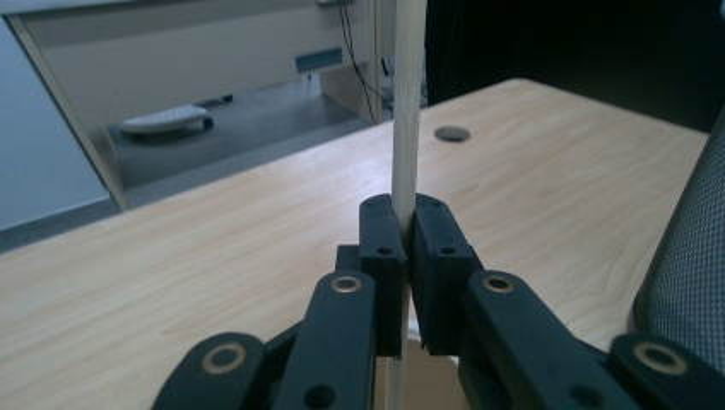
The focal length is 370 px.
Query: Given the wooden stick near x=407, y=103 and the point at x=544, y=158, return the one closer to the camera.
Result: The wooden stick near x=407, y=103.
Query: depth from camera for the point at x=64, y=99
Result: 114.6 cm.
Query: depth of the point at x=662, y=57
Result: 101.1 cm.
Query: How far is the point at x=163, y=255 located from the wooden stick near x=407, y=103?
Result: 33.0 cm.
